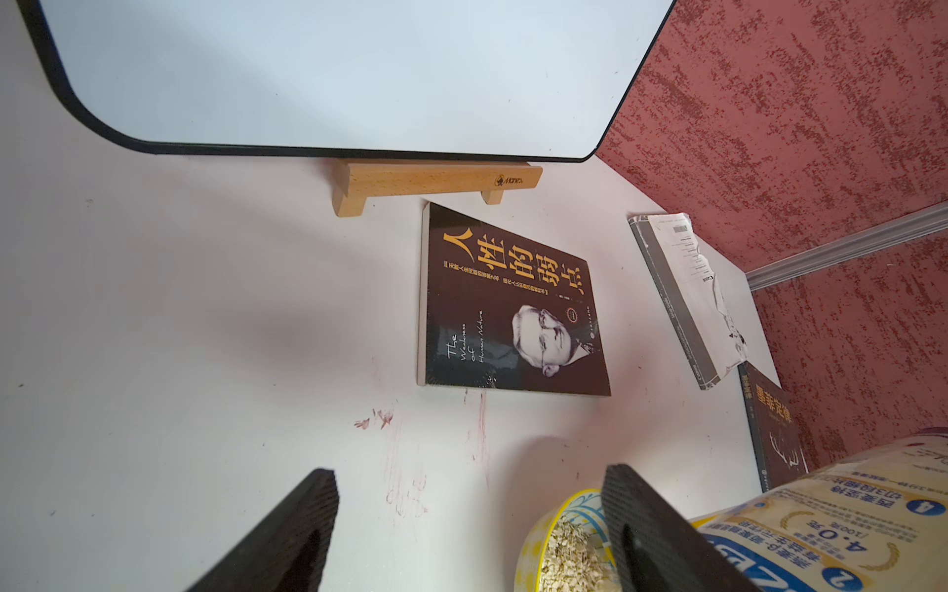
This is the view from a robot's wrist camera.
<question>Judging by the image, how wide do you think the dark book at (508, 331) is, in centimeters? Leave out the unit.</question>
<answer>14.5</answer>
